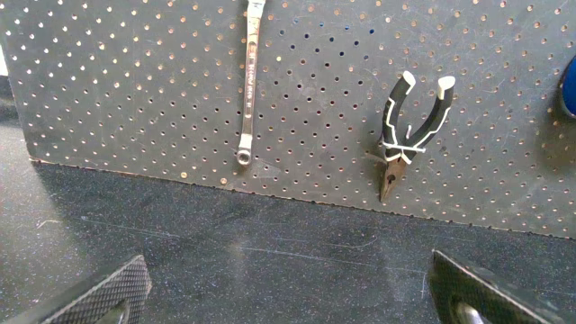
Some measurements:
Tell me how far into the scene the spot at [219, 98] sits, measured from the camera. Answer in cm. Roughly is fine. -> 33cm
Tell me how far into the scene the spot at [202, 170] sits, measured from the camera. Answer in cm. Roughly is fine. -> 37cm
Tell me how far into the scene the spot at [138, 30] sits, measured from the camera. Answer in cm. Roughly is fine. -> 31cm
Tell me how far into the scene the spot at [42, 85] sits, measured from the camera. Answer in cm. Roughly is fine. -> 34cm
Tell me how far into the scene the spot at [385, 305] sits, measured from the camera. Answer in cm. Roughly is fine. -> 26cm
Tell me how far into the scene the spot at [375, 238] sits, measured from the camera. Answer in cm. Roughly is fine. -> 33cm
